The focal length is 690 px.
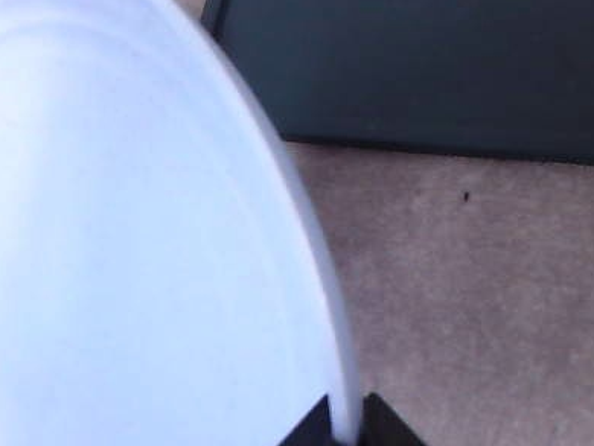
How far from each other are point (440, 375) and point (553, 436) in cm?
5.1

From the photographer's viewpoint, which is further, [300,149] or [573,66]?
[300,149]

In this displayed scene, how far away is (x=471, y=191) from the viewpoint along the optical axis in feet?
0.998

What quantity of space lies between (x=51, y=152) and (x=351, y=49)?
0.215 m

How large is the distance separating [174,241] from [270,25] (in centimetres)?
26.3

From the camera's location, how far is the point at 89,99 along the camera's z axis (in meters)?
0.156

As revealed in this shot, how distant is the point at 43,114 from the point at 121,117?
28 mm

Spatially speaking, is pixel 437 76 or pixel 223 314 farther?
pixel 437 76

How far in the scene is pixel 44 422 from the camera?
189 millimetres

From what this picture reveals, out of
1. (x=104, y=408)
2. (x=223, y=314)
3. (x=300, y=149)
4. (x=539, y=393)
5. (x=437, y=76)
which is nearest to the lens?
(x=223, y=314)

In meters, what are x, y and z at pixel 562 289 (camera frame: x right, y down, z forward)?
(0.108, 0.027, 0.272)

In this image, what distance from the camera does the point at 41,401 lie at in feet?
0.620

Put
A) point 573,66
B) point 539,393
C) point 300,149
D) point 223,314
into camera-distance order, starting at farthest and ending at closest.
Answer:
point 300,149 → point 573,66 → point 539,393 → point 223,314

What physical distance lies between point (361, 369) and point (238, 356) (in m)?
0.176

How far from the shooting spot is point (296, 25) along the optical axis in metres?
0.377

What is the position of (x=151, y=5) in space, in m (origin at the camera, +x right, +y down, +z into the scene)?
(-0.024, -0.036, 0.119)

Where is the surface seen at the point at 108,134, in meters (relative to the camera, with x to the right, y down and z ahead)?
(-0.041, -0.019, 0.156)

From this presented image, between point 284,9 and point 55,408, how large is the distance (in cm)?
26.4

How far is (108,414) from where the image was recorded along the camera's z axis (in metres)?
0.173

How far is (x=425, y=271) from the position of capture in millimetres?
305

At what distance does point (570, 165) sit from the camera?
0.285 metres

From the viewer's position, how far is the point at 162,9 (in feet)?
0.369
